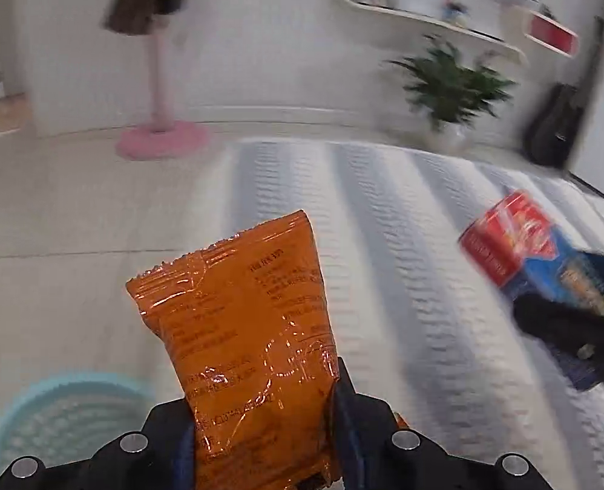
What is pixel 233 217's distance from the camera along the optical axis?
0.344m

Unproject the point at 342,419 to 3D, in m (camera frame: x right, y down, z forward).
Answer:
(0.011, 0.042, 0.084)

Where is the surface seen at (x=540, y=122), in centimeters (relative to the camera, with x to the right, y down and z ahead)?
(132.8, -70.3, 167.9)

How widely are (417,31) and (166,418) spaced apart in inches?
71.58

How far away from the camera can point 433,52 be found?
138.6cm

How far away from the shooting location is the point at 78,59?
1.305 m

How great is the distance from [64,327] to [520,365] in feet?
2.652

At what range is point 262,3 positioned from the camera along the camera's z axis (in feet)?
4.343

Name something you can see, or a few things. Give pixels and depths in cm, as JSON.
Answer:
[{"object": "crinkly orange foil snack packet", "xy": [239, 339], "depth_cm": 9.6}, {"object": "striped rug", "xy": [423, 254], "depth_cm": 33.8}]

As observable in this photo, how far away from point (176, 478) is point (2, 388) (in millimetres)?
763

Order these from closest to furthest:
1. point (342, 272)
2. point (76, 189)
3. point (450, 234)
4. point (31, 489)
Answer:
point (31, 489)
point (342, 272)
point (450, 234)
point (76, 189)

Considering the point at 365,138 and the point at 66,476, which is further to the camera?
the point at 365,138

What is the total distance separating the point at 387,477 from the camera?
0.213 feet

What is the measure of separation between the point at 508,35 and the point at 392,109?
0.789m

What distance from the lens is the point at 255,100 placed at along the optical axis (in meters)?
1.598

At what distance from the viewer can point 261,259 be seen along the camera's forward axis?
0.110m

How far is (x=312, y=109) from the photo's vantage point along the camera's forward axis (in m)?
1.661
